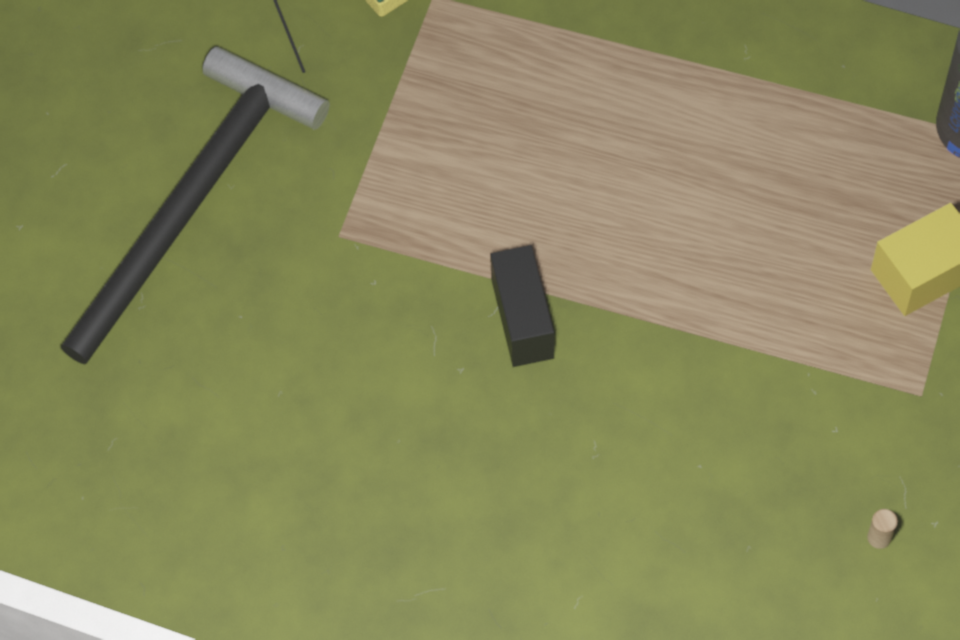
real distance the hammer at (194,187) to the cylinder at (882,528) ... 0.62 m
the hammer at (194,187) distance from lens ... 2.01 m
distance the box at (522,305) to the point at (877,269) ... 0.29 m
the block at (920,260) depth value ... 1.94 m
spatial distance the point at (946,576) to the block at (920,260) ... 0.25 m
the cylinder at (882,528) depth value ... 1.85 m
